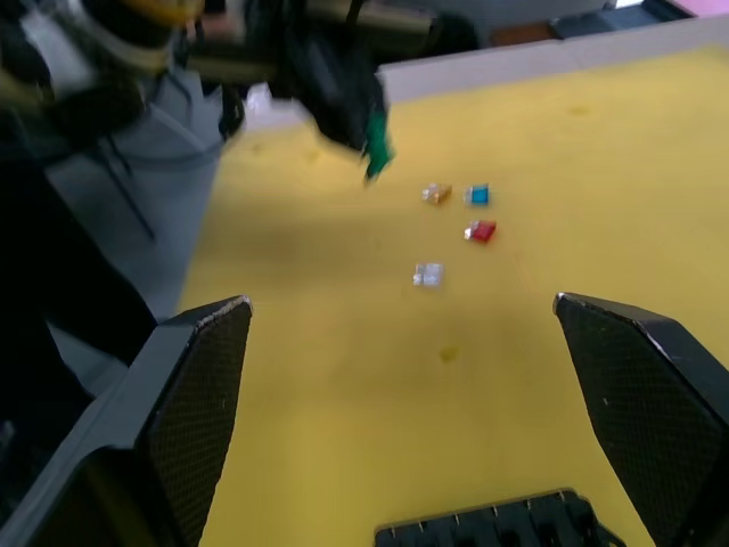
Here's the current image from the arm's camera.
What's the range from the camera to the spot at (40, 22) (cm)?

27.4 cm

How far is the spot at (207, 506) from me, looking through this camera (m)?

0.076 m

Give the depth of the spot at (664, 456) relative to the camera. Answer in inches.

2.7 in

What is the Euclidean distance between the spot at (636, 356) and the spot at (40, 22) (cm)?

35.8 cm

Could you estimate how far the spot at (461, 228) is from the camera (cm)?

34.1 cm

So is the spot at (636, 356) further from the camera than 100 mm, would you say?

nope

